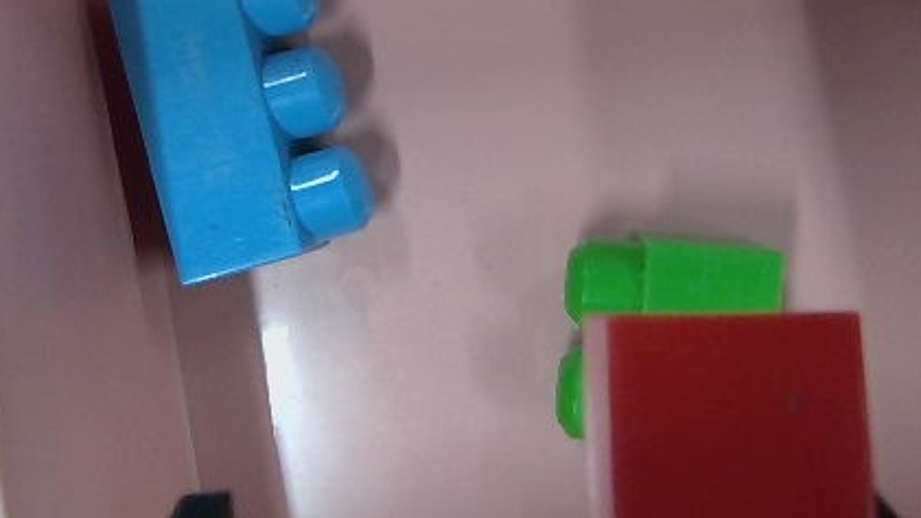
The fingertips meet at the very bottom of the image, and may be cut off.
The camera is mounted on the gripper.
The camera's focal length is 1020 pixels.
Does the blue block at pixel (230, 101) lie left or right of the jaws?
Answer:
left
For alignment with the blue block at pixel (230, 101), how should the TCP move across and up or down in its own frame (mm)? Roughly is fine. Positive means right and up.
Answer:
-75, 57
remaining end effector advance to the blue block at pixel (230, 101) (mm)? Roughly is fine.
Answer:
143
